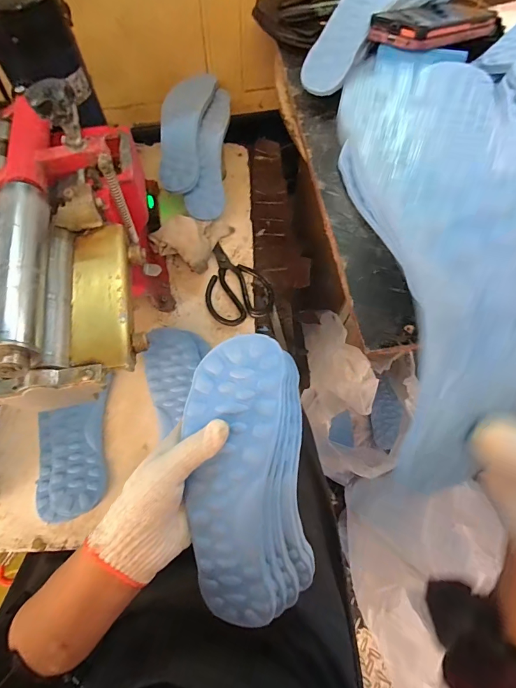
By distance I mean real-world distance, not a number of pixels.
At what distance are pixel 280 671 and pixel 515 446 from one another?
1.093ft

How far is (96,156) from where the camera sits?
334 mm

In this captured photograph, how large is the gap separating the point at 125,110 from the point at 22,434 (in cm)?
55.8

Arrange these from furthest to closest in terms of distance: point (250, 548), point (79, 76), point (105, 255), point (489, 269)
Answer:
point (79, 76) > point (105, 255) > point (250, 548) > point (489, 269)

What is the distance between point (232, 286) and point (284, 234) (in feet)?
0.508

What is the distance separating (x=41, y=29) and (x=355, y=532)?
0.955 metres

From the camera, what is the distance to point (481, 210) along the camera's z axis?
0.162 m

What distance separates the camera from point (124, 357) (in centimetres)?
30.3

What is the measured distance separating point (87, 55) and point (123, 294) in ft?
1.522

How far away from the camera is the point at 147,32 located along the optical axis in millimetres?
538

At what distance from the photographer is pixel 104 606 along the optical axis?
25.5 centimetres

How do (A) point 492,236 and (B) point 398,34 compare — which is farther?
(B) point 398,34

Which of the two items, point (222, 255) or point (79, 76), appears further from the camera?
point (222, 255)

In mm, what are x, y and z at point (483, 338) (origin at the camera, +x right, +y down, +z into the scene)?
(104, -3, 164)

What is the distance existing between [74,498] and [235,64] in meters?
0.702

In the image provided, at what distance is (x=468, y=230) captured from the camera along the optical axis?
159mm

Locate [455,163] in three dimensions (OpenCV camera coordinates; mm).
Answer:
(97, -88, 174)

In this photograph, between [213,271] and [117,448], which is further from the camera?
[213,271]

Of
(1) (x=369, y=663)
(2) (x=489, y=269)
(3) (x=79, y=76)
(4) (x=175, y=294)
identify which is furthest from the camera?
(1) (x=369, y=663)

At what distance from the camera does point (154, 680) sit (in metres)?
0.307

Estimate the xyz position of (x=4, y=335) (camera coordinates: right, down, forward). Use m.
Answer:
(-0.175, -0.006, 0.247)

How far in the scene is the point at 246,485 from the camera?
278mm

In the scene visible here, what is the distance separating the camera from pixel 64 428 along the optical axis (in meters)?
0.455
